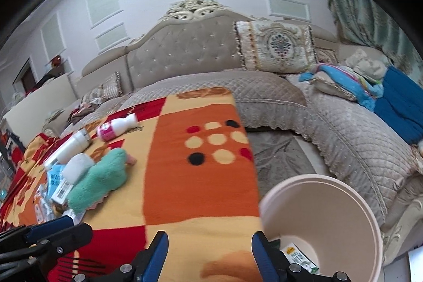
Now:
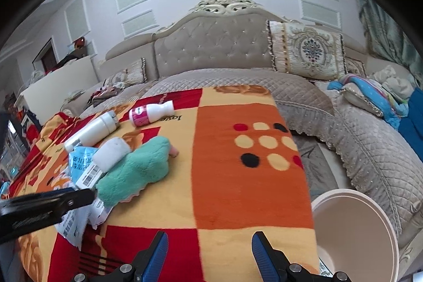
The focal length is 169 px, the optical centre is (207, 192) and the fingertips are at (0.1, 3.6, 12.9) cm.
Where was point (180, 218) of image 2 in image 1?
[133, 217]
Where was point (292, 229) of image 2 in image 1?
[233, 218]
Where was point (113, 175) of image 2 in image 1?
[79, 186]
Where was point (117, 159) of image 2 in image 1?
[80, 172]
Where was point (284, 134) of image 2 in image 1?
[235, 129]
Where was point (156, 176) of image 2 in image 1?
[115, 183]
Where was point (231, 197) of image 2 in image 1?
[176, 194]
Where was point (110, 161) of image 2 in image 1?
[75, 175]
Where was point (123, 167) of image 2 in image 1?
[86, 178]
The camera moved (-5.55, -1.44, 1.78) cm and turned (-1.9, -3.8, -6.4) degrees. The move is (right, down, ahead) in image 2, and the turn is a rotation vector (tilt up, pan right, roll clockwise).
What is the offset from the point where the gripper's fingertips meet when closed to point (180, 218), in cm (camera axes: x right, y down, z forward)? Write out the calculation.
In image 1: (133, 217)
Lens distortion: too large to triangulate
Depth by eye ≈ 19.5 cm
Right of the camera = (x - centre x) · depth / focal length = (180 - 207) · 19.5 / 169 = -3.1 cm
Down from the camera = (y - centre y) · depth / focal length = (218 - 192) · 19.5 / 169 = 3.0 cm
From the fingertips = (right, down, depth) - fingertips = (-3.1, 3.0, 19.5) - (0.1, 3.6, 12.9) = (-3.2, -0.6, 6.6) cm
Would the fingertips close on that exact spot? no
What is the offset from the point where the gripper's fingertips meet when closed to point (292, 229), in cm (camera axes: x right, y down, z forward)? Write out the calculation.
In image 1: (233, 218)
Lens distortion: too large to triangulate
Depth by eye ≈ 16.3 cm
Right of the camera ≈ 9.2 cm
Down from the camera ≈ 4.0 cm
From the fingertips = (right, down, depth) - fingertips = (9.2, 4.0, 16.3) - (0.1, 3.6, 12.9) = (9.1, 0.4, 3.4) cm
Would the fingertips close on that exact spot? no
